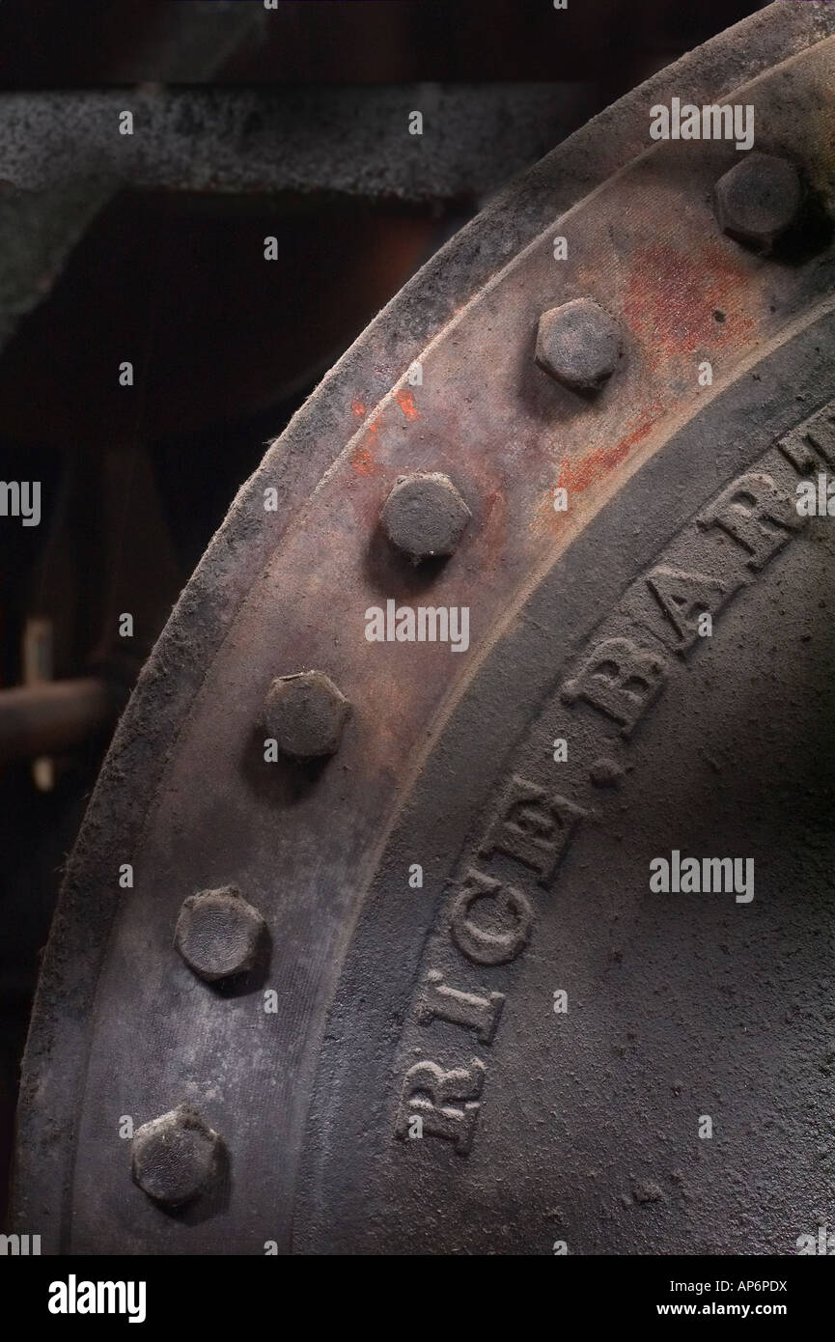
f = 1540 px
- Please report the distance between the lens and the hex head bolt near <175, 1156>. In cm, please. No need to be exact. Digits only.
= 54
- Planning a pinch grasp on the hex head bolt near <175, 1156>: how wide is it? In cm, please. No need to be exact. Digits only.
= 3
